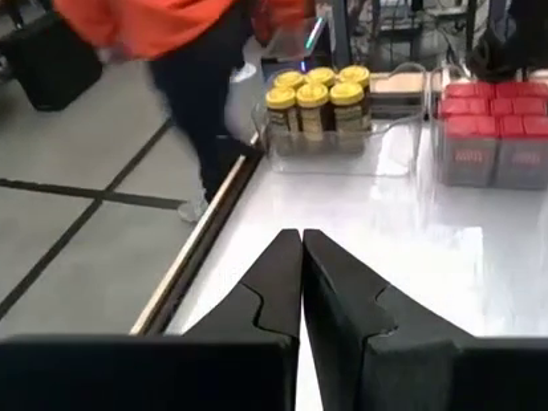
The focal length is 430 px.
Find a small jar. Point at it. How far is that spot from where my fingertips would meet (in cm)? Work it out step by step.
Where the fingertips would meet: at (303, 251), depth ≈ 11.0 cm
Small jar: at (312, 94), depth ≈ 64.9 cm
Ahead = object depth − fingertip depth = 64.9 − 11.0 = 53.9 cm
Right of the fingertips ≈ 6.3 cm
Down from the fingertips ≈ -14.2 cm
Straight-line distance = √(ahead² + right² + down²) = √(53.9² + 6.3² + (-14.2)²) = 56.1 cm
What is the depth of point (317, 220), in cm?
59.5
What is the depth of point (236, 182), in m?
0.685
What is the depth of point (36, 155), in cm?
274.5
